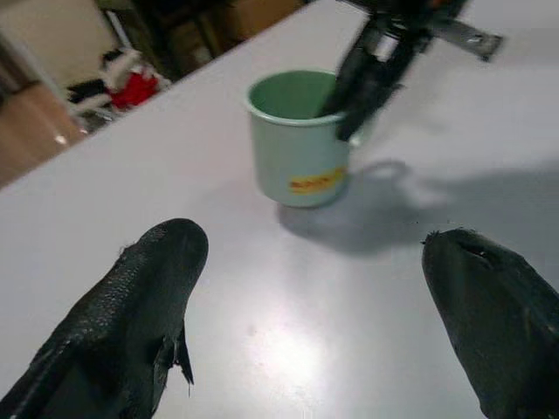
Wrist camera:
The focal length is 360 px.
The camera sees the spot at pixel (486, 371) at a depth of 7 cm.
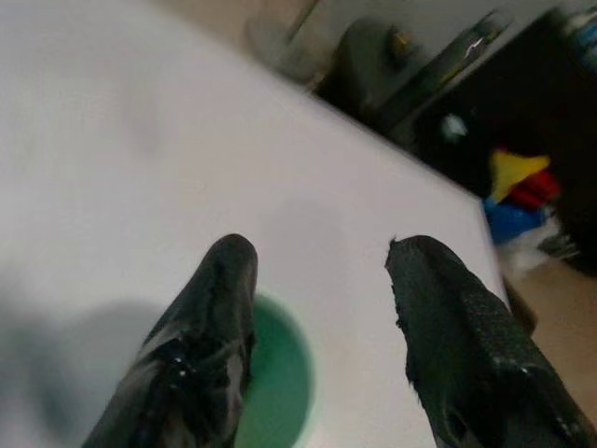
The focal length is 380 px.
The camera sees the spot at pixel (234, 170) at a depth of 32 cm.
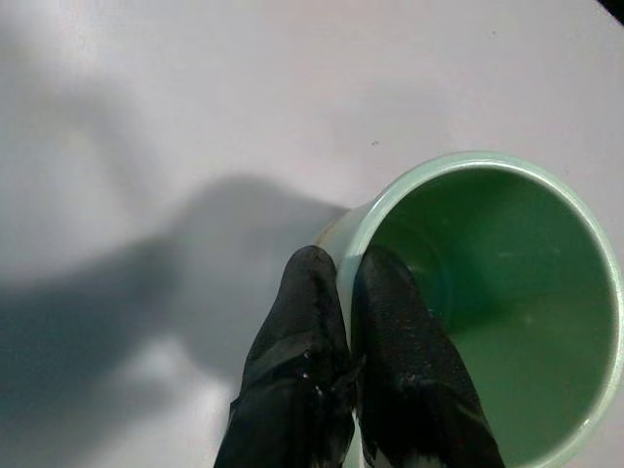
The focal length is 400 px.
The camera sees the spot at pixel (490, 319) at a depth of 15 cm.
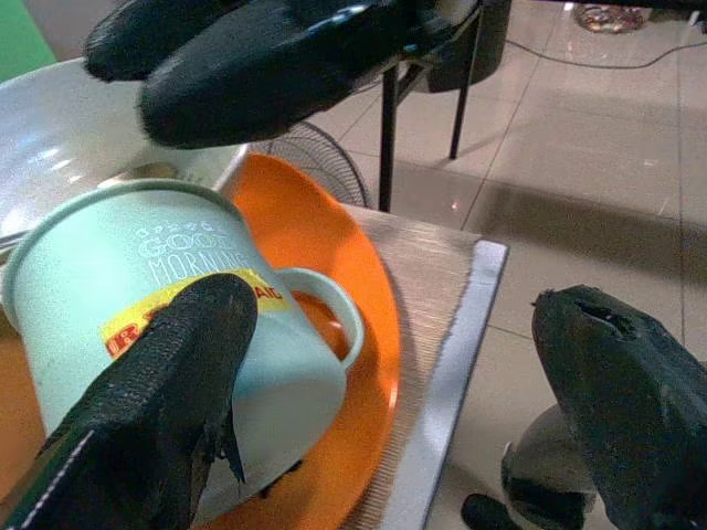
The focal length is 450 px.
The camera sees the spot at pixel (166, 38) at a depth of 12 cm.
